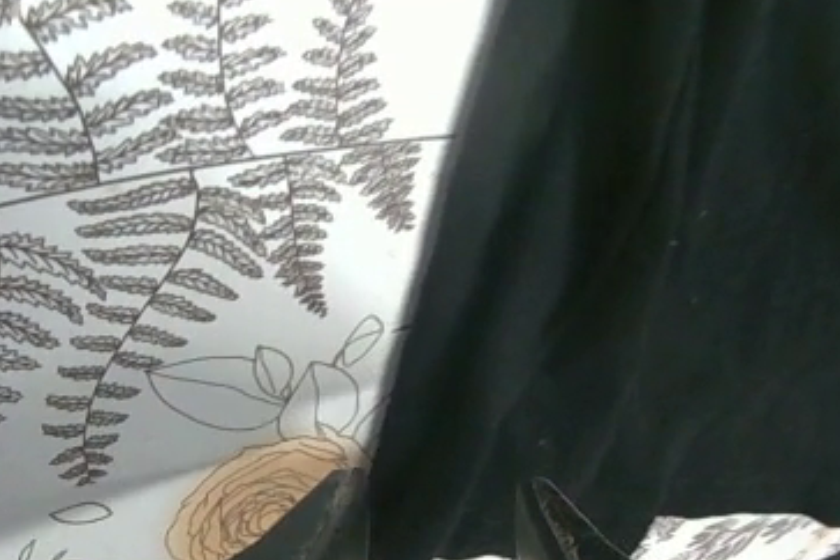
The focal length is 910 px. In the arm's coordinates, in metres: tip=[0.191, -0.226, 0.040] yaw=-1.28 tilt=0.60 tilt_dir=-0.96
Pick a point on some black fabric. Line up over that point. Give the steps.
Black fabric: at (780, 140)
Spot straight below the gripper: (366, 411)
Error right in the picture ≈ 0.080 m
Error up in the picture ≈ 0.039 m
Picture right, in the arm's axes = (cos(yaw), sin(yaw)) = (cos(-1.28), sin(-1.28)) = (0.287, -0.958)
Picture up, in the arm's axes = (-sin(yaw), cos(yaw)) = (0.958, 0.287)
Move = error right × picture right + error up × picture up = 0.080 × (0.287, -0.958) + 0.039 × (0.958, 0.287) = (0.060, -0.065) m
Target = tip + move = (0.191, -0.226) + (0.060, -0.065) = (0.251, -0.291) m
Length of the move = √(0.060² + (-0.065)²) = 0.088 m
Lined up before the move (within 0.02 m)? 0.088 ≥ 0.02, so no
